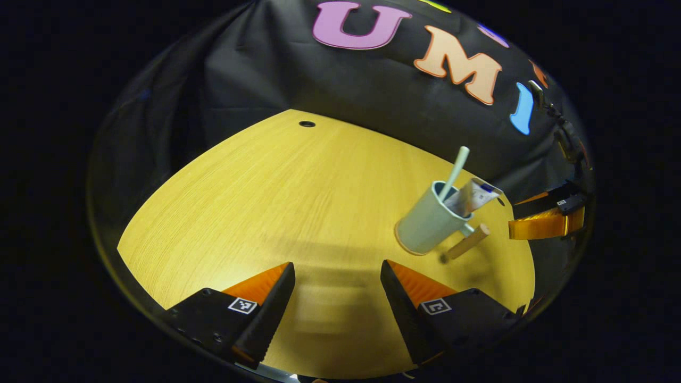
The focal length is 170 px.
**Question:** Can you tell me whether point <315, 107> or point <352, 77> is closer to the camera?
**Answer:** Point <352, 77>.

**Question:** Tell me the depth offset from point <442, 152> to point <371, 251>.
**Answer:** My estimate is -344 millimetres.

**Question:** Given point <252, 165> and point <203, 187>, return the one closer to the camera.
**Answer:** Point <203, 187> is nearer the lens.

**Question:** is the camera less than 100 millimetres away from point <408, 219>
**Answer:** No

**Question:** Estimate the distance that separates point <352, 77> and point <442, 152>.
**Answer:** Looks like 464 millimetres.

